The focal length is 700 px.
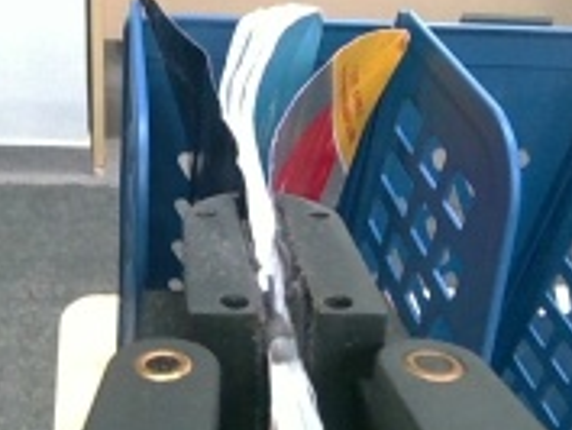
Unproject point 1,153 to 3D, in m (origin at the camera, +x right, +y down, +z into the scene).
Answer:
(-0.662, -0.143, 1.558)

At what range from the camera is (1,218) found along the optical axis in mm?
1460

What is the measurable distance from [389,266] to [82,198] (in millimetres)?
1420

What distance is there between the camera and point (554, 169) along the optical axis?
278 mm

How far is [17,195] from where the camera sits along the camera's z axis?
152.9cm

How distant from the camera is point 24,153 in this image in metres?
1.572

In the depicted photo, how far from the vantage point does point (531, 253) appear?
0.981 feet

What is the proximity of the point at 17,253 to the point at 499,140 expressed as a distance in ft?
4.439

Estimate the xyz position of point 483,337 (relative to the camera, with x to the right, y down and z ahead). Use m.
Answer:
(0.047, 0.030, 0.179)

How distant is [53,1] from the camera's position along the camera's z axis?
1.386 metres

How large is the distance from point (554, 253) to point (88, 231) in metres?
1.304

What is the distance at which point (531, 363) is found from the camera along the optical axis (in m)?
0.305

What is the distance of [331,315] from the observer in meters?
0.078

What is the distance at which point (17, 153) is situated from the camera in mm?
1567

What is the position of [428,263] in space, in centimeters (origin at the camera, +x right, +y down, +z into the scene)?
(4.0, 1.4, 20.8)

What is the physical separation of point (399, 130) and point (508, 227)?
0.065 meters

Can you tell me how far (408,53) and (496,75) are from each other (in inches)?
1.87

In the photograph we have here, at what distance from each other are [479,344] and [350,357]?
4.29 inches
